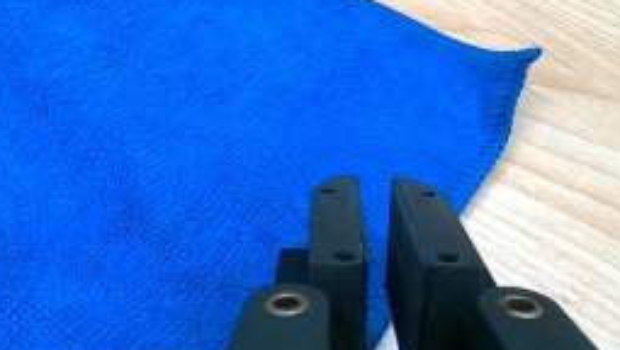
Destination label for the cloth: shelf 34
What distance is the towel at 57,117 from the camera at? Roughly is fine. 16 cm
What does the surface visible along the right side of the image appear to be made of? The surface appears to be made of light-coloured wood or a wood-effect material.
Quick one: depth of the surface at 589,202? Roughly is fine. 15 cm
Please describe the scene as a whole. A bright blue cloth with a textured surface and a stitched edge covers much of a pale wood-grain surface, and one of its corners points towards the upper right. Two black gripper jaws extend into view from the bottom of the image, with a narrow gap between them. Ring-shaped metallic fittings are visible near the base of the jaws.
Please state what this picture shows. The picture shows the black jaws of a gripper positioned over a blue cloth that lies on a light wood-grain surface.
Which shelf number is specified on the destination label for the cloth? Shelf 34.
